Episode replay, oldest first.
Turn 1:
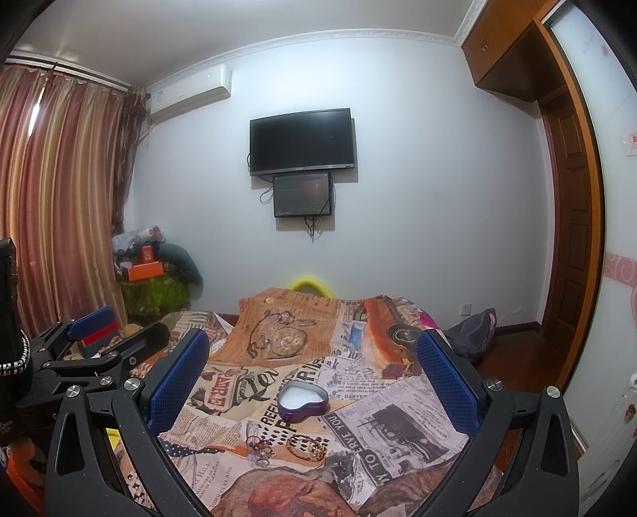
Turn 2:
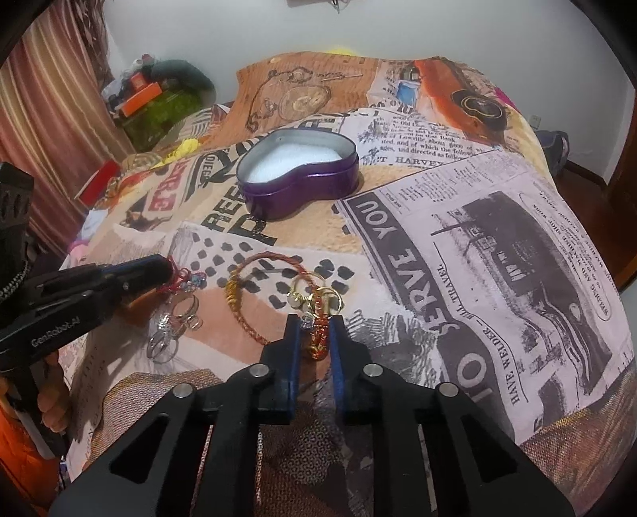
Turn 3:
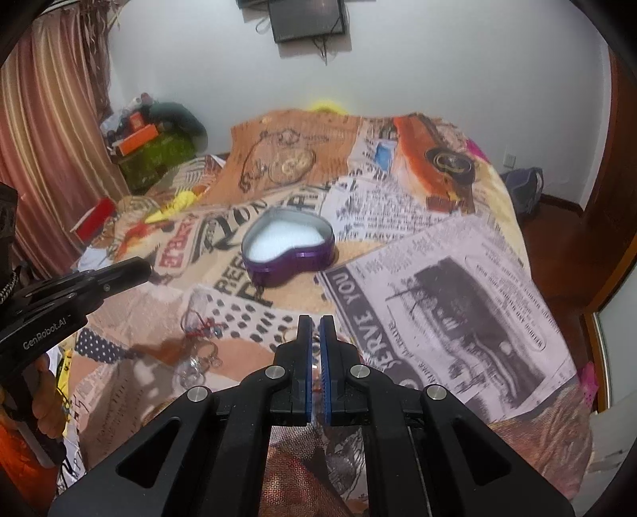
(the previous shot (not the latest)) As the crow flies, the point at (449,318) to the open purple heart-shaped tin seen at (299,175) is 14 cm.
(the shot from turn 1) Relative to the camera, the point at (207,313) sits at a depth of 124 cm.
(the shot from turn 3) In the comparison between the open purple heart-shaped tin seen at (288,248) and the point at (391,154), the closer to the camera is the open purple heart-shaped tin seen at (288,248).
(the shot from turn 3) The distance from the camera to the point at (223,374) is 17 cm.
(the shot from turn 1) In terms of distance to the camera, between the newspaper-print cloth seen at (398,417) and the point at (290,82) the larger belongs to the point at (290,82).
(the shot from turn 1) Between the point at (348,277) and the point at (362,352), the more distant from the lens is the point at (348,277).
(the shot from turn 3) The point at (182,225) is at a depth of 38 cm.
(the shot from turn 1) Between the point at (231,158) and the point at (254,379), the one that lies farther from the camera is the point at (231,158).
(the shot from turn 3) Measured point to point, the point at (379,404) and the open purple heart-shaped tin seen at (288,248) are 19 cm apart.
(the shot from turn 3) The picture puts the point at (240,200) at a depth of 57 cm.
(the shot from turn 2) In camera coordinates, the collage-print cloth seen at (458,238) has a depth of 14 cm.
